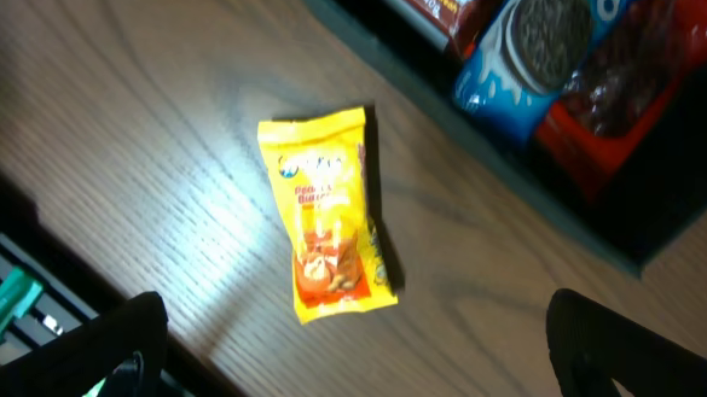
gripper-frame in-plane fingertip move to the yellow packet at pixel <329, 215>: left: 1.4 cm and down: 4.4 cm
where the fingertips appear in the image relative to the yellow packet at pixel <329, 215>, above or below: below
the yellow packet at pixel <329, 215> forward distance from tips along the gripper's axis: 12.8 cm
